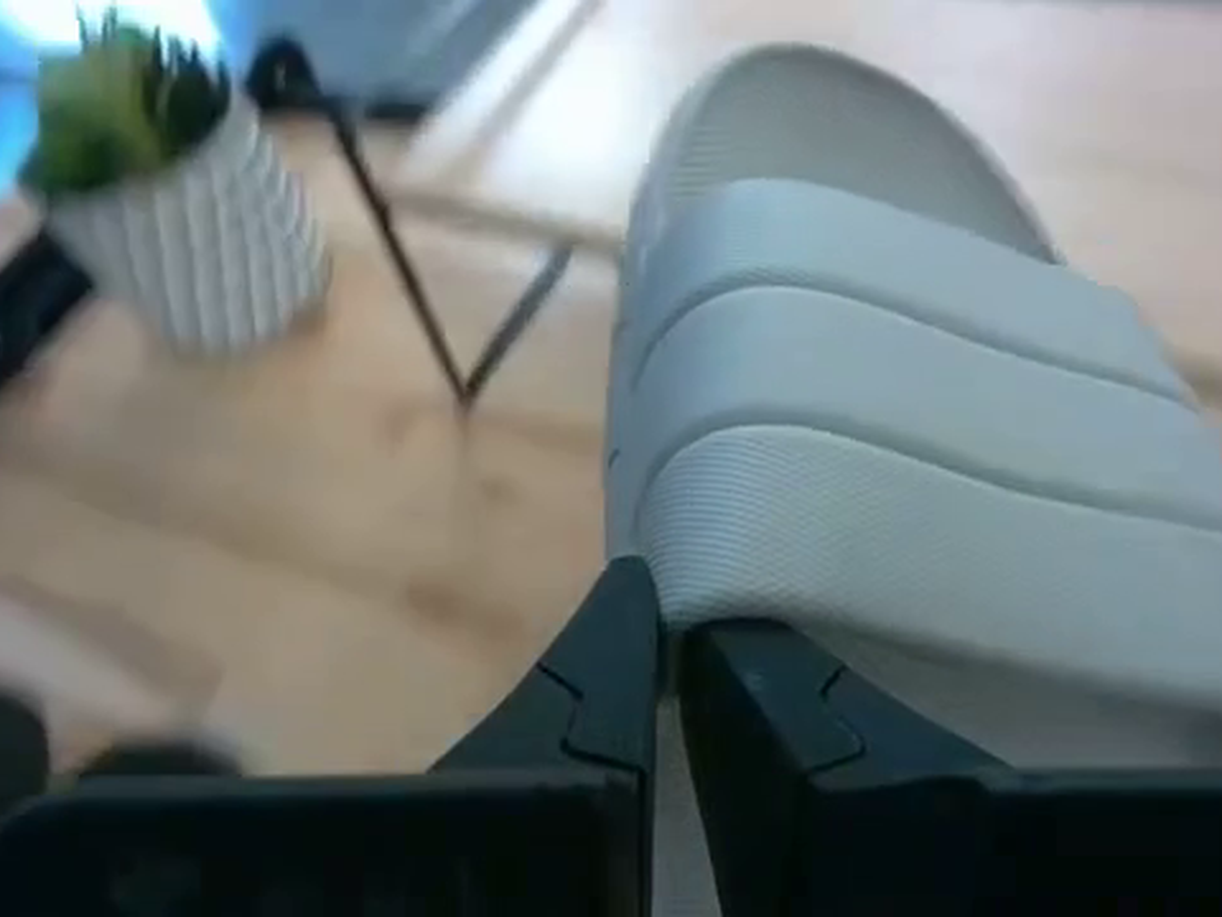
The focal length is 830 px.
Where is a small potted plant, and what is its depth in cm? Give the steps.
Position in the image: (164, 187)
Edge pixels: (70, 251), (260, 128)
Apparent size = sqrt((260 - 70)**2 + (251 - 128)**2) = 226 px
Actual size ~ 12.6 cm
Depth = focal length * actual size / apparent size = 830 * 12.6 / 226 = 46.3 cm
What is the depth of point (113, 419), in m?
0.53
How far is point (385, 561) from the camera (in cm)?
42.8
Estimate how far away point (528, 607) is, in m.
0.40
